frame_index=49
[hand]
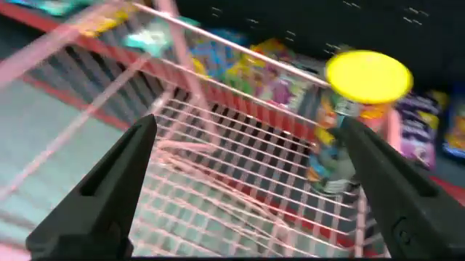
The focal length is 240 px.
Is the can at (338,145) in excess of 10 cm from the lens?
Yes
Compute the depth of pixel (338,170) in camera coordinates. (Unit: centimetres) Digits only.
30.4
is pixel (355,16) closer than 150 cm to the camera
Yes
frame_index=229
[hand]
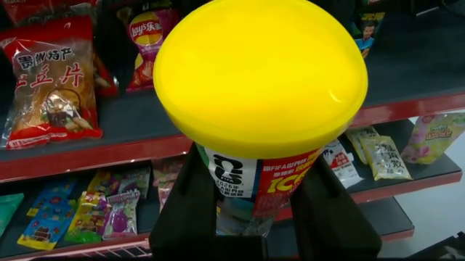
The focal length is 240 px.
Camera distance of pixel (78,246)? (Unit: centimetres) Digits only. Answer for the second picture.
71.0
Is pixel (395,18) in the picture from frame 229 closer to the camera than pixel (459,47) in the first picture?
No
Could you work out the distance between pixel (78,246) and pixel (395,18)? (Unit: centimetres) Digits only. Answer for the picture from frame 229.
117.8
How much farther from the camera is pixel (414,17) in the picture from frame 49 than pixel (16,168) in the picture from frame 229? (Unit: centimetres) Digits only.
12.6
